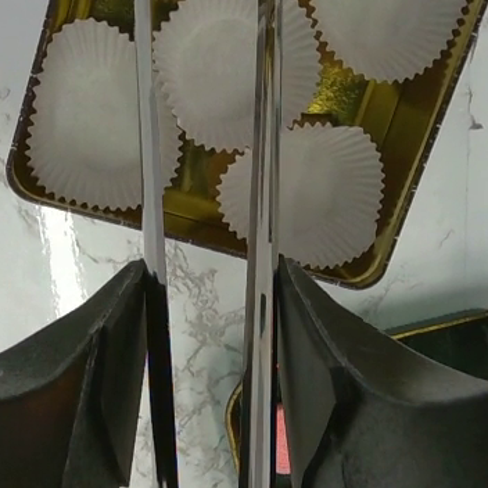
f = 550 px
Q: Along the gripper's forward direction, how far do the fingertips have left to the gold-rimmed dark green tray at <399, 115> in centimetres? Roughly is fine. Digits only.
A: 13
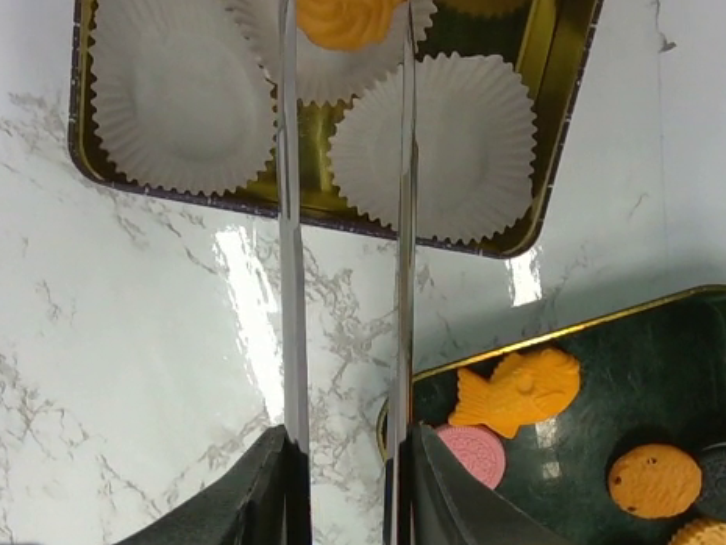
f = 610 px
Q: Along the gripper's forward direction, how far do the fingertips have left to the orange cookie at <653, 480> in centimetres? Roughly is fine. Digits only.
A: 6
